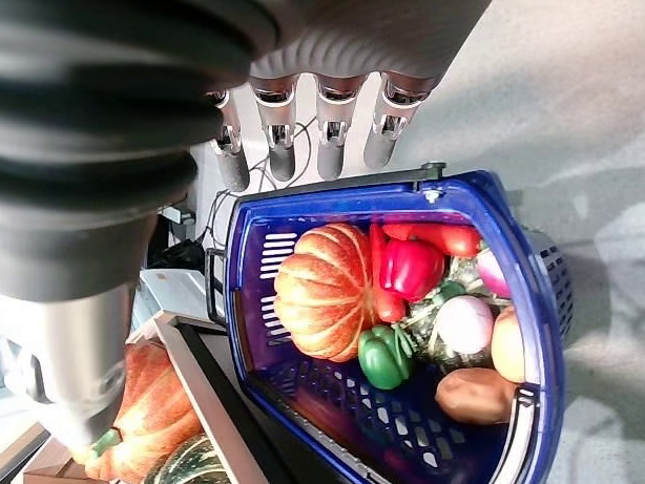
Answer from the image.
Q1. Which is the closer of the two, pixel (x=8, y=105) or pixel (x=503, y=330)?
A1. pixel (x=8, y=105)

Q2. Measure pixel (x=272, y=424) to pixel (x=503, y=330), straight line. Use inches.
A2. 13.8 inches

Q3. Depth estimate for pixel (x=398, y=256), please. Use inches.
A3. 19.3 inches

